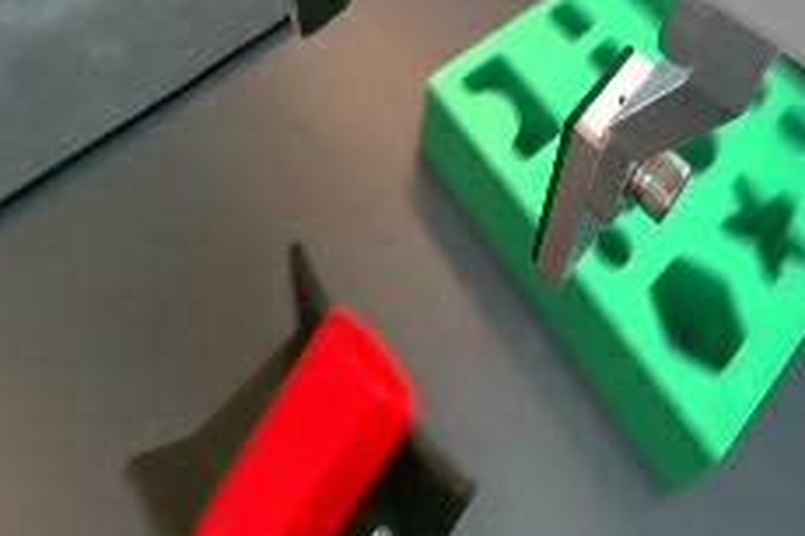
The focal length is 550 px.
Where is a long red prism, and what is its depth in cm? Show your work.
Location: (344, 401)
Edge pixels: (241, 447), (344, 513)
Apparent size = sqrt((344 - 241)**2 + (513 - 447)**2) = 122 px
Real size ~ 4.8 cm
Depth = focal length * real size / apparent size = 550 * 4.8 / 122 = 21.6 cm
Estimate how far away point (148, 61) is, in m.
0.37
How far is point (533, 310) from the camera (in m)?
0.35
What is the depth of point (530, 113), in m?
0.37
